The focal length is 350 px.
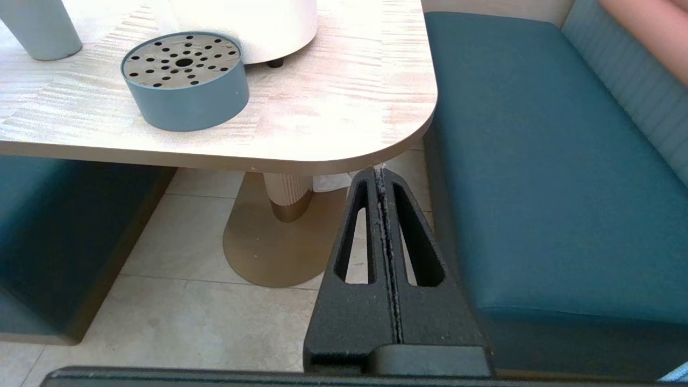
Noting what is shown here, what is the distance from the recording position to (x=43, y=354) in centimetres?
90.2

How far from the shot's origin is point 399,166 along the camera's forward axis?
133.4 cm

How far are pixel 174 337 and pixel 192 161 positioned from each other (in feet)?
2.594

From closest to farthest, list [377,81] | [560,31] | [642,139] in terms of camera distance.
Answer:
[377,81] → [642,139] → [560,31]

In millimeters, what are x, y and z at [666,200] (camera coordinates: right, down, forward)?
(679, 13, 720)

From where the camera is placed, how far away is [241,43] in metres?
0.405

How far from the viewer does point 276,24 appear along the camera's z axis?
0.404 metres

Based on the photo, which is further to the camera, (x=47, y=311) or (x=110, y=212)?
(x=110, y=212)

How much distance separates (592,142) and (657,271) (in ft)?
1.156

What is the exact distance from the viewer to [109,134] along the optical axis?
1.155ft

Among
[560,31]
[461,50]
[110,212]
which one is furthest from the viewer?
[560,31]

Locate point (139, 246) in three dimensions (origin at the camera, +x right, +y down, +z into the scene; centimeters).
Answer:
(-66.5, 17.0, 111.3)

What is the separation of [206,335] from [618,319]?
36.68 inches

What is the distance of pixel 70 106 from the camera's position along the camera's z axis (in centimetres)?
38.1

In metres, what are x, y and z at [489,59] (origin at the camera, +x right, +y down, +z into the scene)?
(0.458, -0.427, 1.087)

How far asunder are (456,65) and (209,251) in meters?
0.969

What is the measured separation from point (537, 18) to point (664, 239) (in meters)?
1.020

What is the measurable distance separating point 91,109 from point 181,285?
0.777 metres

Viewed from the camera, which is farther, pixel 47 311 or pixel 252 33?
pixel 47 311

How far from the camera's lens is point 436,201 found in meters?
0.942

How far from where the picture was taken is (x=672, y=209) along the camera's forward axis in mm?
705

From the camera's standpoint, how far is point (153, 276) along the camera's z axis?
1050 mm
